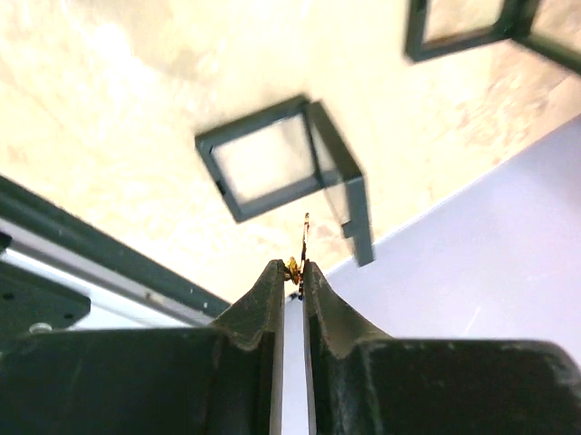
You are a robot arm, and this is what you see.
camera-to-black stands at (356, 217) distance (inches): 7
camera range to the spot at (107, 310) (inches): 11
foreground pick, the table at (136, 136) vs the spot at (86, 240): table at (136, 136)
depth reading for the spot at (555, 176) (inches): 13
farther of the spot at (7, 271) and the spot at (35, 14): spot at (7, 271)
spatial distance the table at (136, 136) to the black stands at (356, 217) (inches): 5
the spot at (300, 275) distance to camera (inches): 5
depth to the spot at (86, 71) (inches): 6
